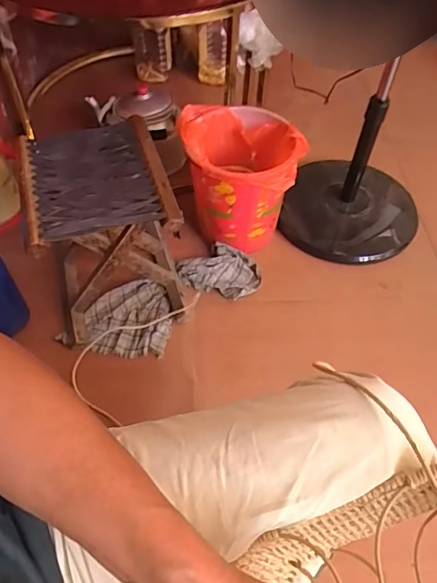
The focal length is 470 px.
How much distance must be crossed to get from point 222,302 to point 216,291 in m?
0.029

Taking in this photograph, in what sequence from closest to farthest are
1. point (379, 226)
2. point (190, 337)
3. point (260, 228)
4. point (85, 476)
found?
point (85, 476) → point (190, 337) → point (260, 228) → point (379, 226)

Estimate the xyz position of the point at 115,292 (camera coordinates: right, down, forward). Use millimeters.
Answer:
(-230, 2, 1041)

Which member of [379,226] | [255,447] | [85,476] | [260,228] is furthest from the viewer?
[379,226]

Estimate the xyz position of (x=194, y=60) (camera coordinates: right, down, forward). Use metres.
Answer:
(-0.087, -0.852, 1.724)

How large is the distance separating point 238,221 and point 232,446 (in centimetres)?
71.6

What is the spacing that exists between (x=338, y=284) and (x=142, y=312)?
0.452m

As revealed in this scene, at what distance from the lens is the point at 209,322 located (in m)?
1.006

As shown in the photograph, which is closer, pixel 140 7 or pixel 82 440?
pixel 82 440

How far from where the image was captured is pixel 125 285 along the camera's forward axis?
1052 millimetres

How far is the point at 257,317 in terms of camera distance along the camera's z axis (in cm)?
102.5

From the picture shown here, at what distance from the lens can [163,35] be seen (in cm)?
144.8

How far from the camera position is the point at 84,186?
2.710 ft

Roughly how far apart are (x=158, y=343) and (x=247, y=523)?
63.4 centimetres

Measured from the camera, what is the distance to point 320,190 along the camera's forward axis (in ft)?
4.169

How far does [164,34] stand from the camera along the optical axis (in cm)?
144.2

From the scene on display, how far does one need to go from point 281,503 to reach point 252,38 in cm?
96.3

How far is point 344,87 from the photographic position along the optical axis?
137.0cm

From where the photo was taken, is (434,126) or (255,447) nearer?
(255,447)

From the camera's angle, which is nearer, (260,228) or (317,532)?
(317,532)

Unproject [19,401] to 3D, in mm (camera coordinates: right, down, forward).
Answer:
(-134, 75, 316)

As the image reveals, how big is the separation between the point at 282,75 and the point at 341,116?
233 mm

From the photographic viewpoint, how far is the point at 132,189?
819mm
